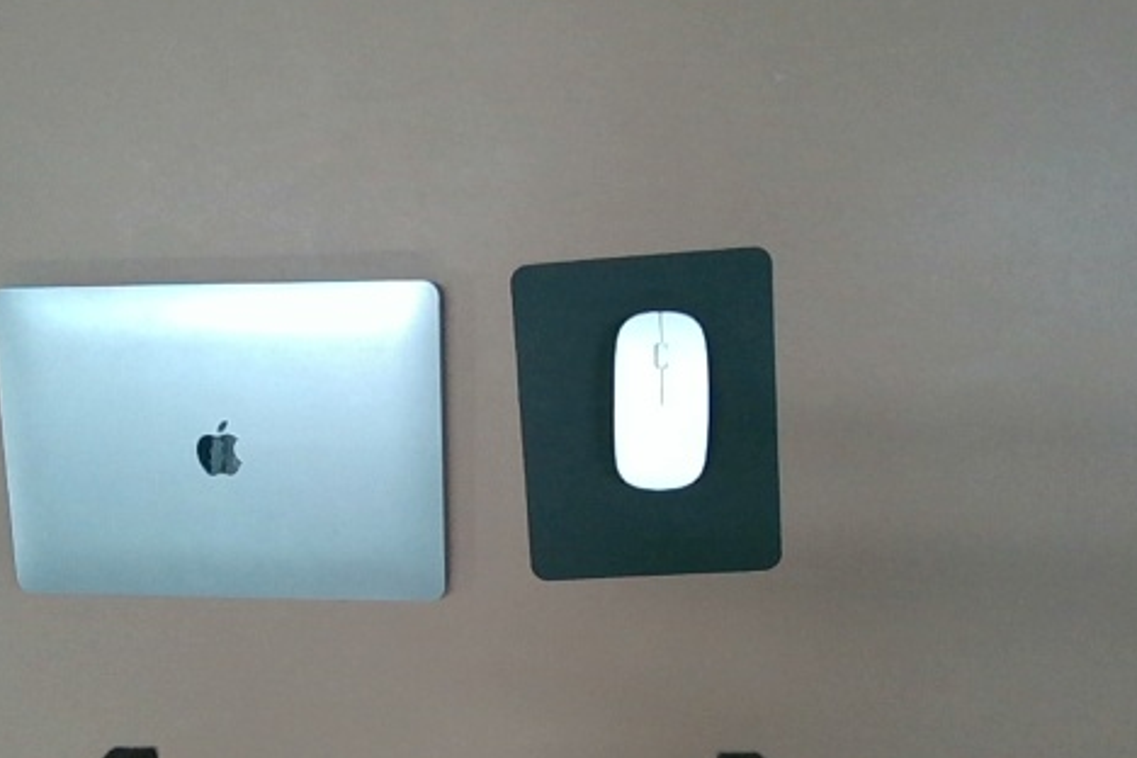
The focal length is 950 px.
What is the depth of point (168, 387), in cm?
62.9
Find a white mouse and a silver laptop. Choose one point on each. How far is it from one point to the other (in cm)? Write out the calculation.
White mouse: at (659, 355), depth ≈ 58.7 cm
Silver laptop: at (215, 440), depth ≈ 63.2 cm
Gap in the image plane ≈ 29.5 cm
Depth gap = 63.2 - 58.7 = 4.5 cm
Total distance = √(gap in the image plane² + depth gap²) = √(29.5² + 4.5²) = 29.8 cm
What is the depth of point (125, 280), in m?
0.630
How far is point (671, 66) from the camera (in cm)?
57.9
